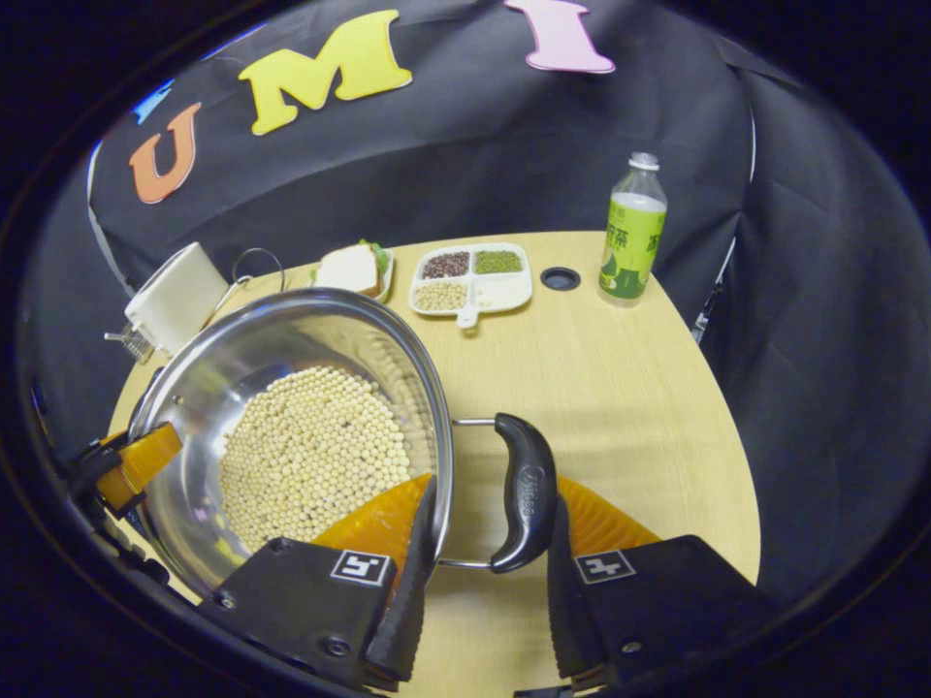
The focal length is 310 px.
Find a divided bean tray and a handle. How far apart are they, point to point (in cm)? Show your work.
Divided bean tray: pixel (497, 292), depth ≈ 39.5 cm
Handle: pixel (531, 463), depth ≈ 11.1 cm
Offset across the image ≈ 14.0 cm
Depth offset = 39.5 − 11.1 = 28.4 cm
Straight-line distance = √(offset across the image² + depth offset²) = √(14.0² + 28.4²) = 31.7 cm
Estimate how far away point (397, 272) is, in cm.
47.4
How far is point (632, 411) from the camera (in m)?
0.276
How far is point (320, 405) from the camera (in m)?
0.212
